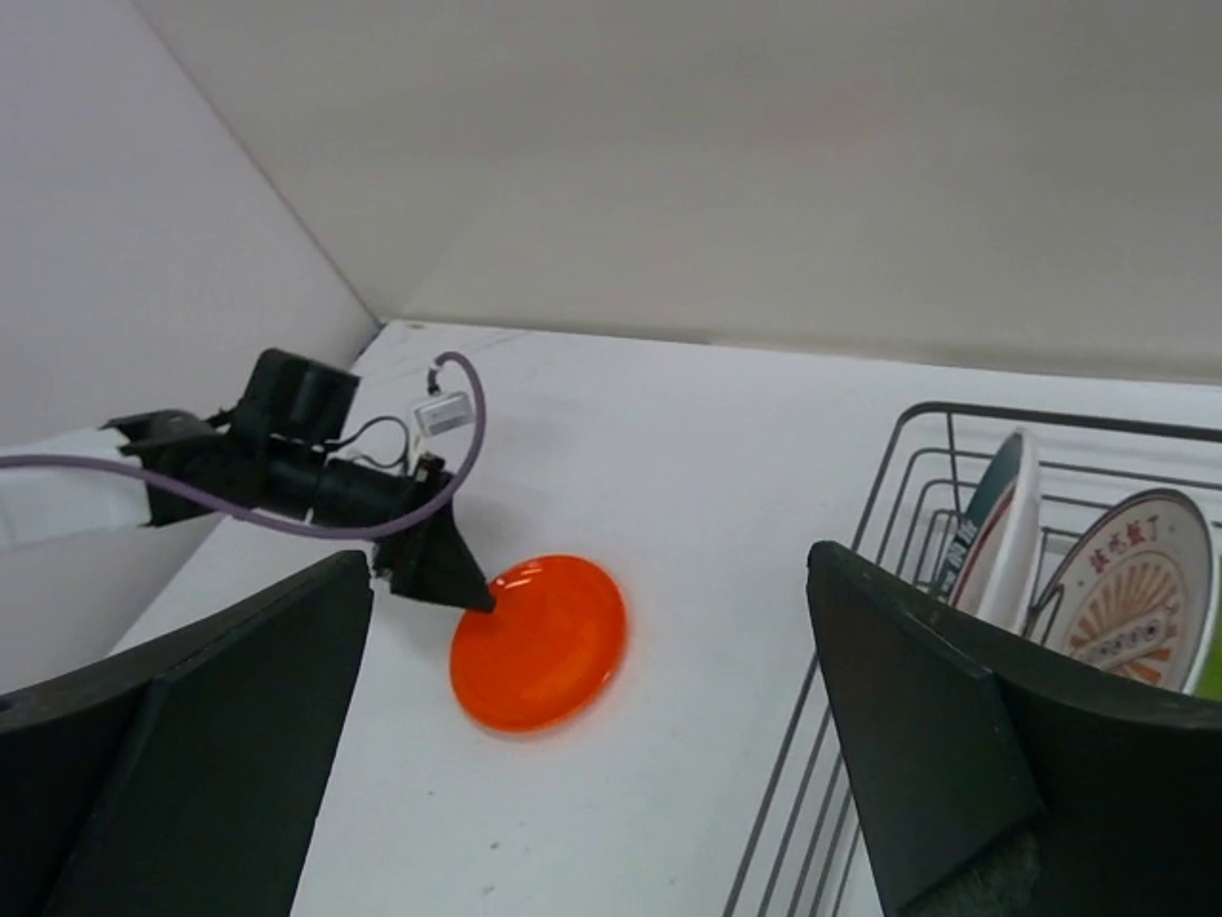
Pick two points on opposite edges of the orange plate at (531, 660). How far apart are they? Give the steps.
Physical size ≈ 14.9 cm
Edges: (474, 719), (604, 571)
Apparent size = √((604 - 474)² + (719 - 571)²) = 197 px
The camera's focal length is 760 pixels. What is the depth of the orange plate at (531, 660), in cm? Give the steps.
Distance = focal length × physical size / apparent size = 760 × 14.9 / 197 = 57.5 cm
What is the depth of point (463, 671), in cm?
59.9
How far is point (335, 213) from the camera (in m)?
0.888
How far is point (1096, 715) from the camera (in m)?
0.063
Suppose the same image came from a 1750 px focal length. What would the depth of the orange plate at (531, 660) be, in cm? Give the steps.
Distance = focal length × physical size / apparent size = 1750 × 14.9 / 197 = 132.4 cm
